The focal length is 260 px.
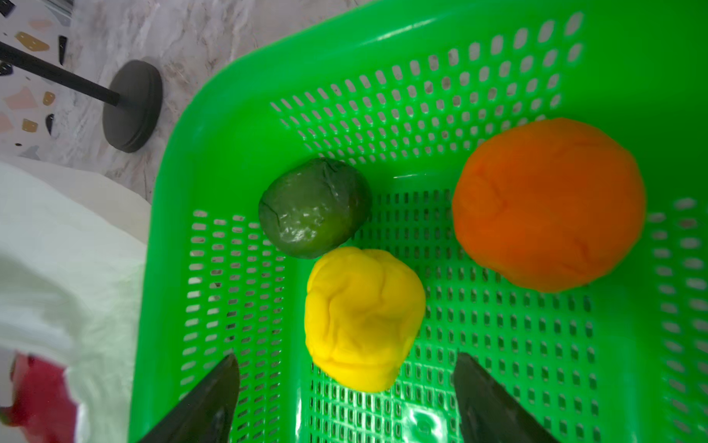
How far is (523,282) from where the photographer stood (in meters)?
0.120

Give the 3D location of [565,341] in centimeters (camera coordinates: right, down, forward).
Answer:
(11.0, 5.8, 13.8)

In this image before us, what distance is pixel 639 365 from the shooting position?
4.90 inches

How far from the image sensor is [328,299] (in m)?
0.126

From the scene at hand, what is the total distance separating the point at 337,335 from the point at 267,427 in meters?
0.113

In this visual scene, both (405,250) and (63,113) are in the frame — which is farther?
(63,113)

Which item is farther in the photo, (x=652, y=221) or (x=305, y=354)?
(x=305, y=354)

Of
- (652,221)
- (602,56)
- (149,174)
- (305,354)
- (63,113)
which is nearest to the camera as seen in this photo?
(602,56)

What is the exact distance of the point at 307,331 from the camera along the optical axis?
13.5 centimetres

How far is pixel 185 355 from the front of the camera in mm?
140

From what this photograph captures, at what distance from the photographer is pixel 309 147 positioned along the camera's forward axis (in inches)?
6.32

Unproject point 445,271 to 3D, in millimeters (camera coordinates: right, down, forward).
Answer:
(57, 29, 163)

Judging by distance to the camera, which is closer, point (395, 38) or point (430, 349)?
point (395, 38)

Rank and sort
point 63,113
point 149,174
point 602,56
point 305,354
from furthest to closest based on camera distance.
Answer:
point 63,113 > point 149,174 > point 305,354 > point 602,56

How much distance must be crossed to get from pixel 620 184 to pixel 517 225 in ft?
0.117

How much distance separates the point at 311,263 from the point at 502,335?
0.130 m

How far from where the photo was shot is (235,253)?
167 mm

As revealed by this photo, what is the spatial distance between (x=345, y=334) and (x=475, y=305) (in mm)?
83

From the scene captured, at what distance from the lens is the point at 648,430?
0.122 metres

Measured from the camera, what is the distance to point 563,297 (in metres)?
0.140

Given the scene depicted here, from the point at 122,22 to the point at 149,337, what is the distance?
492mm

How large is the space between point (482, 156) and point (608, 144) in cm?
4.3

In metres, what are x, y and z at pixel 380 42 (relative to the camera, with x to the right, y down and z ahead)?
(0.010, -0.066, 0.102)
